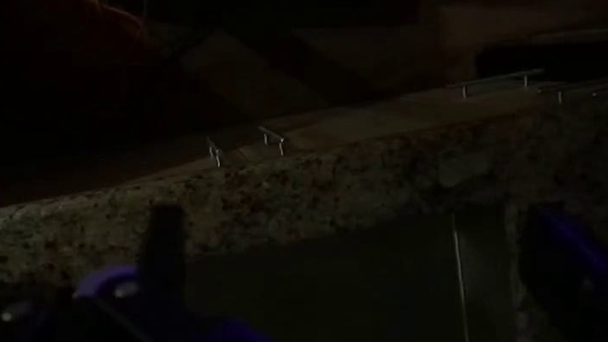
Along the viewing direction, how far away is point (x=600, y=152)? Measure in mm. 752 millimetres
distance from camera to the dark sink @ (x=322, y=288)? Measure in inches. 33.6 inches
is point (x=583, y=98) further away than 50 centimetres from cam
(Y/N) Y
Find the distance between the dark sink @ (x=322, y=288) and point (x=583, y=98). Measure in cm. 39.3 centimetres
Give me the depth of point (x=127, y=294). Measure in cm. 11.1 centimetres
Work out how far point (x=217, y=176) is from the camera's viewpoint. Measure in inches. 26.1 inches
